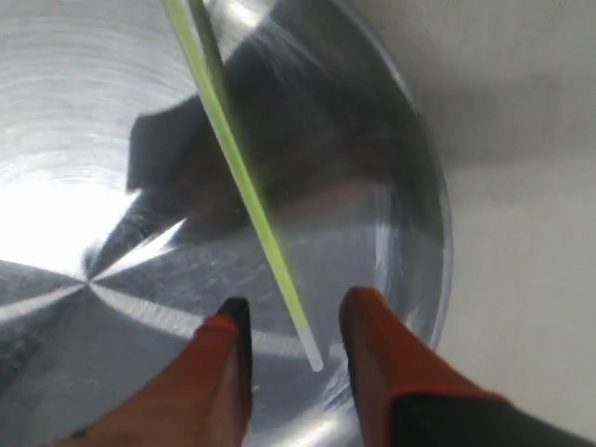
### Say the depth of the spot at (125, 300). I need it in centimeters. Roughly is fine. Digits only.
17

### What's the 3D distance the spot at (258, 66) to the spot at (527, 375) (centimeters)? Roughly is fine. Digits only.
17

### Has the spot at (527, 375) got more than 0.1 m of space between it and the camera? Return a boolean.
True

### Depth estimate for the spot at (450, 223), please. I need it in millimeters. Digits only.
171

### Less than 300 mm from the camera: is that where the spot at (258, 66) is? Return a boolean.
True

